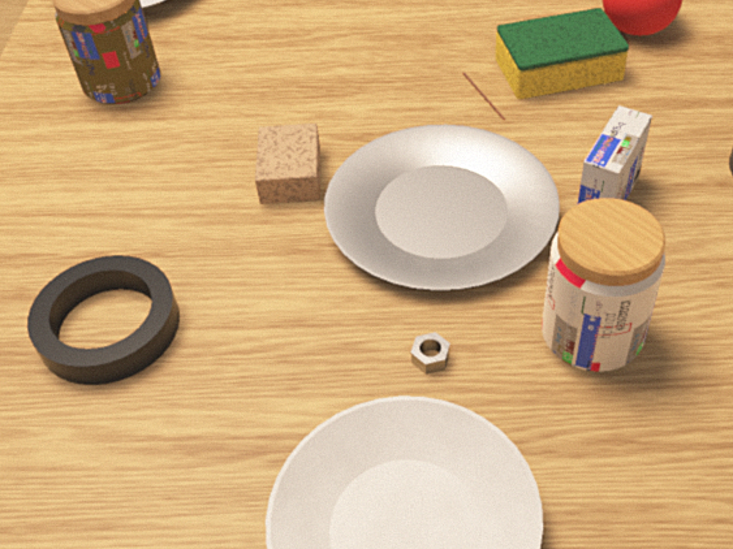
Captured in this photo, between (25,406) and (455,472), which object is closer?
(455,472)

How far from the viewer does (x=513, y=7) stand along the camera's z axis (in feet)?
3.15

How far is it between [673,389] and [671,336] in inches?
1.90

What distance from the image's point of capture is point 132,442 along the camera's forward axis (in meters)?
0.63

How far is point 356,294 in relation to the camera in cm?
70.8

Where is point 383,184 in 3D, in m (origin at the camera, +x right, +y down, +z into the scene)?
(0.015, -0.079, 0.783)

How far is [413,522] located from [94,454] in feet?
0.75

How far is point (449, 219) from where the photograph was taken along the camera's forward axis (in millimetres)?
751

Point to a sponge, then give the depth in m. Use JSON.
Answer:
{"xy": [560, 52], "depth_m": 0.835}

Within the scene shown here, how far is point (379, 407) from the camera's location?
0.61 meters

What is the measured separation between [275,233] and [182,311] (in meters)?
0.10

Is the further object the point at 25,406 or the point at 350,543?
the point at 25,406

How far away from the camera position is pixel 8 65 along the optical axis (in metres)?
0.94

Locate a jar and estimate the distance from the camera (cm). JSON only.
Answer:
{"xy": [106, 37], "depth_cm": 82.8}

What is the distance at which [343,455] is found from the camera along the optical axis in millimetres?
601

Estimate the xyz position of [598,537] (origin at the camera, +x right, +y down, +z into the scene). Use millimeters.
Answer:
(148, 168, 561)

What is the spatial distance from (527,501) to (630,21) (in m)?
0.54

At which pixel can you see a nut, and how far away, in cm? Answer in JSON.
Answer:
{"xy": [430, 362], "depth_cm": 64.4}

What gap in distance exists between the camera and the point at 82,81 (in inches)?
34.47
